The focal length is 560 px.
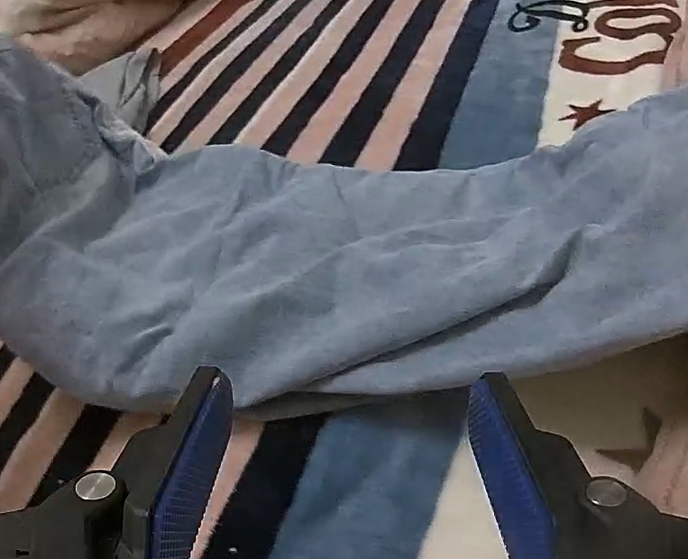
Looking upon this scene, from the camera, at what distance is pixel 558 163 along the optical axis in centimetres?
24.6

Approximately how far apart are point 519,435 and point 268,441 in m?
0.193

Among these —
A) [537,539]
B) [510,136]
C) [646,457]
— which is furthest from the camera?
[510,136]

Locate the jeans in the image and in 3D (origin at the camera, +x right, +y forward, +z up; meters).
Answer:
(447, 241), at (0.048, 0.252, 0.017)

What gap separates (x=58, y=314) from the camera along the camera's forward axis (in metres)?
0.273

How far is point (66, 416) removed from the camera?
0.317 metres

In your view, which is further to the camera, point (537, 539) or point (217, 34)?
point (217, 34)

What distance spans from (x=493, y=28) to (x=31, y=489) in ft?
1.717

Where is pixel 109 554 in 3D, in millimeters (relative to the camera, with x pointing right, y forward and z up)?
(-34, 70, -41)

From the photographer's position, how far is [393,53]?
19.45 inches

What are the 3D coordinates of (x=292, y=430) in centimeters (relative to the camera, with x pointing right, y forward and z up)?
(-2.5, 26.8, -7.5)

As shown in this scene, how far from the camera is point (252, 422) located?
0.913 feet

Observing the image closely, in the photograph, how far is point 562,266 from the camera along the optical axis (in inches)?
8.37

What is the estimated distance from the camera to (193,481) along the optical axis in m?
0.093

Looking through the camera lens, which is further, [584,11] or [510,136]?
[584,11]

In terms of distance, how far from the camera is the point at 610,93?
0.347 m

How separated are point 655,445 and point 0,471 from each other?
37.4cm

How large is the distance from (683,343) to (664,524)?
0.598 feet
